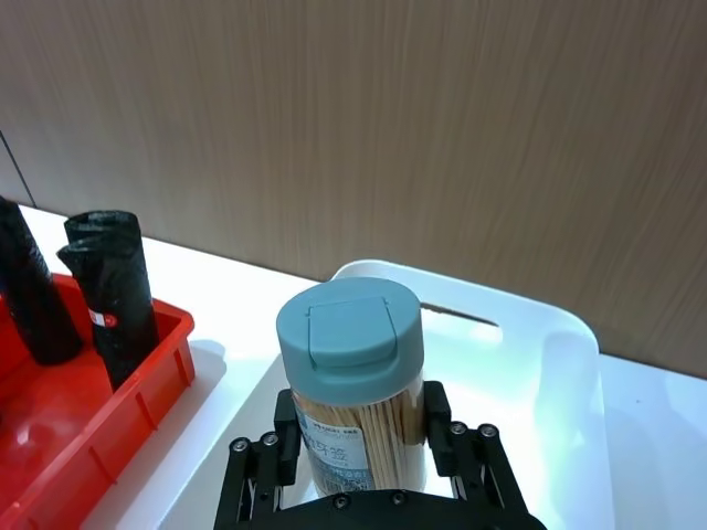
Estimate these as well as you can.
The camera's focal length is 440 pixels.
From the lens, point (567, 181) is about 14.1 inches away.
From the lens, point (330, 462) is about 5.5 inches away.
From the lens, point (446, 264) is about 17.7 inches away.
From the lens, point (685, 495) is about 13.3 inches away.
